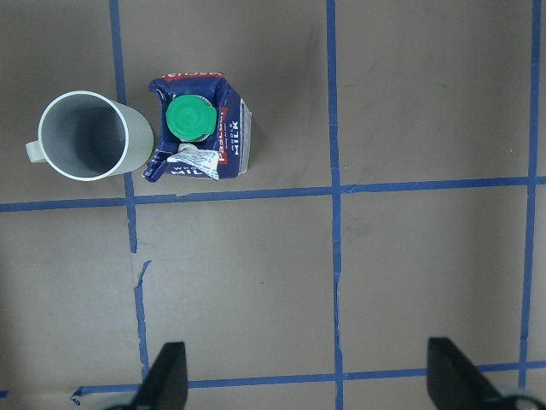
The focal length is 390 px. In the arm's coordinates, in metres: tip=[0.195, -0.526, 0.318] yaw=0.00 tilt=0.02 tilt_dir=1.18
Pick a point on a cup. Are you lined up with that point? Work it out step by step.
Cup: pixel (84, 137)
Where the gripper would land: (283, 234)
Offset right in the picture ≈ -0.224 m
Offset up in the picture ≈ 0.116 m
Picture right, in the arm's axes = (cos(yaw), sin(yaw)) = (cos(0.00), sin(0.00)) = (1.000, 0.000)
Picture up, in the arm's axes = (-sin(yaw), cos(yaw)) = (0.000, 1.000)
Move = offset right · picture right + offset up · picture up = -0.224 · (1.000, 0.000) + 0.116 · (0.000, 1.000) = (-0.224, 0.116) m
Target = tip + move = (0.195, -0.526) + (-0.224, 0.116) = (-0.029, -0.410) m
Distance to move = √((-0.224)² + 0.116²) = 0.252 m
Lined up (within 0.02 m)? 0.252 ≥ 0.02, so no
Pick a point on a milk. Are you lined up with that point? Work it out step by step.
Milk: pixel (198, 128)
Where the gripper would land: (283, 234)
Offset right in the picture ≈ -0.063 m
Offset up in the picture ≈ 0.103 m
Picture right, in the arm's axes = (cos(yaw), sin(yaw)) = (cos(0.00), sin(0.00)) = (1.000, 0.000)
Picture up, in the arm's axes = (-sin(yaw), cos(yaw)) = (0.000, 1.000)
Move = offset right · picture right + offset up · picture up = -0.063 · (1.000, 0.000) + 0.103 · (0.000, 1.000) = (-0.063, 0.103) m
Target = tip + move = (0.195, -0.526) + (-0.063, 0.103) = (0.132, -0.423) m
Distance to move = √((-0.063)² + 0.103²) = 0.121 m
Lined up (within 0.02 m)? 0.121 ≥ 0.02, so no
